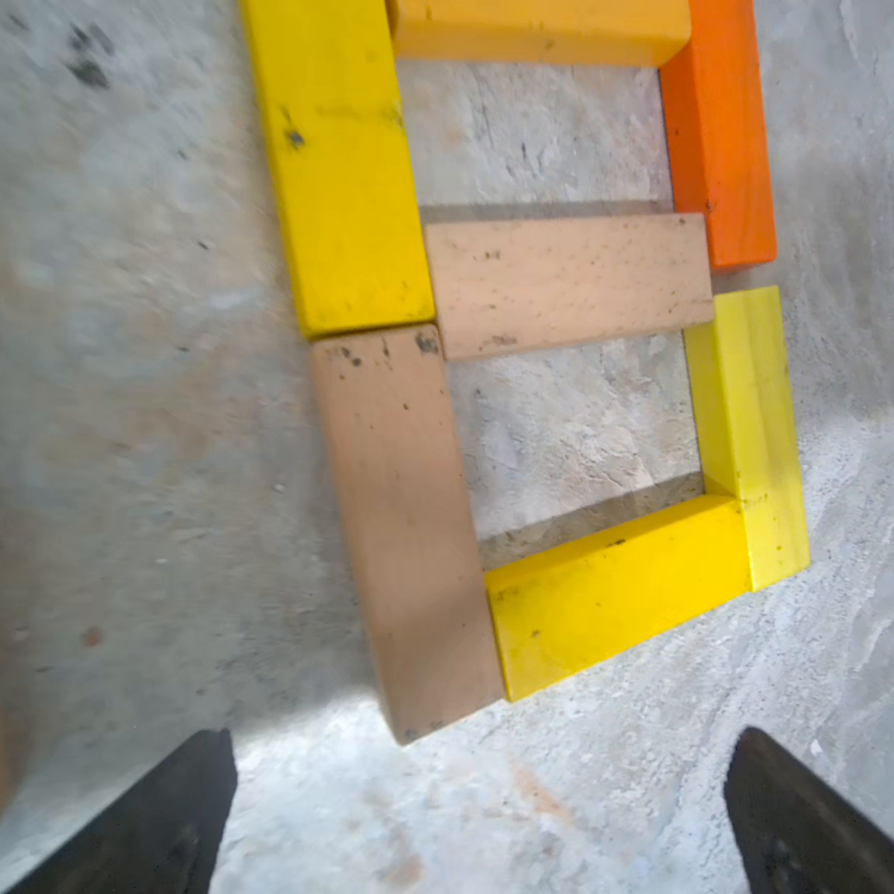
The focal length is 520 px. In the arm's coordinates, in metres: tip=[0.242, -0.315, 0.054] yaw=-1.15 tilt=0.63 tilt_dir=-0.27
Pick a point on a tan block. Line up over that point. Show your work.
Tan block: pixel (538, 281)
Spot straight below the gripper: (429, 686)
Gap right in the image ≈ 0.028 m
Gap up in the image ≈ 0.090 m
Image right, in the arm's axes = (cos(yaw), sin(yaw)) = (cos(-1.15), sin(-1.15)) = (0.408, -0.913)
Image up, in the arm's axes = (-sin(yaw), cos(yaw)) = (0.913, 0.408)
Move = gap right * image right + gap up * image up = 0.028 * (0.408, -0.913) + 0.090 * (0.913, 0.408) = (0.094, 0.011) m
Goal = tip + move = (0.242, -0.315) + (0.094, 0.011) = (0.336, -0.304) m
Length of the move = sqrt(0.094^2 + 0.011^2) = 0.095 m
Lined up already (within 0.02 m)? 0.095 >= 0.02, so no
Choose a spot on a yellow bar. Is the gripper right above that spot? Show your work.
Yellow bar: pixel (311, 10)
Spot straight below the gripper: (429, 686)
Gap right in the image ≈ -0.026 m
Gap up in the image ≈ 0.139 m
Image right, in the arm's axes = (cos(yaw), sin(yaw)) = (cos(-1.15), sin(-1.15)) = (0.408, -0.913)
Image up, in the arm's axes = (-sin(yaw), cos(yaw)) = (0.913, 0.408)
Move = gap right * image right + gap up * image up = -0.026 * (0.408, -0.913) + 0.139 * (0.913, 0.408) = (0.116, 0.080) m
Goal = tip + move = (0.242, -0.315) + (0.116, 0.080) = (0.358, -0.235) m
Length of the move = sqrt(0.116^2 + 0.080^2) = 0.141 m
Lined up (within 0.02 m)? 0.141 >= 0.02, so no
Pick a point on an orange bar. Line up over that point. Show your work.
Orange bar: pixel (709, 77)
Spot straight below the gripper: (429, 686)
Gap right in the image ≈ 0.088 m
Gap up in the image ≈ 0.155 m
Image right, in the arm's axes = (cos(yaw), sin(yaw)) = (cos(-1.15), sin(-1.15)) = (0.408, -0.913)
Image up, in the arm's axes = (-sin(yaw), cos(yaw)) = (0.913, 0.408)
Move = gap right * image right + gap up * image up = 0.088 * (0.408, -0.913) + 0.155 * (0.913, 0.408) = (0.177, -0.017) m
Goal = tip + move = (0.242, -0.315) + (0.177, -0.017) = (0.419, -0.332) m
Length of the move = sqrt(0.177^2 + (-0.017)^2) = 0.178 m
Lined up already (within 0.02 m)? 0.178 >= 0.02, so no
